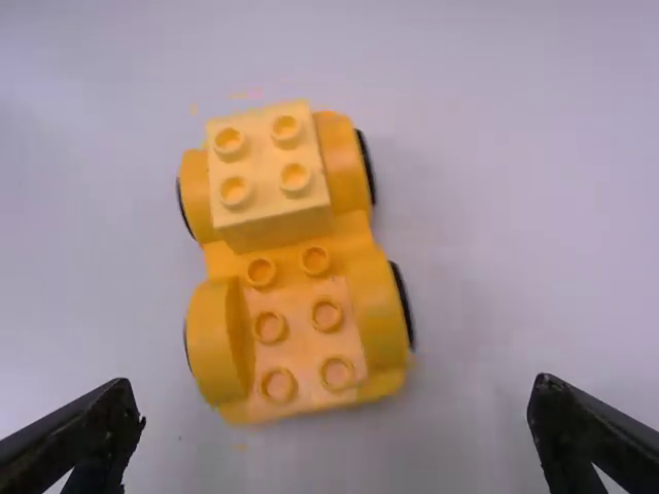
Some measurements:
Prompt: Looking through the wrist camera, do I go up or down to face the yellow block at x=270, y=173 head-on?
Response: up

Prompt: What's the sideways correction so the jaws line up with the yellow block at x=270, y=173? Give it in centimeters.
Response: left 1.7 centimetres

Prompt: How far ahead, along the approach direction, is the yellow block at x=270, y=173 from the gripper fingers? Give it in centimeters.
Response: roughly 3.7 centimetres

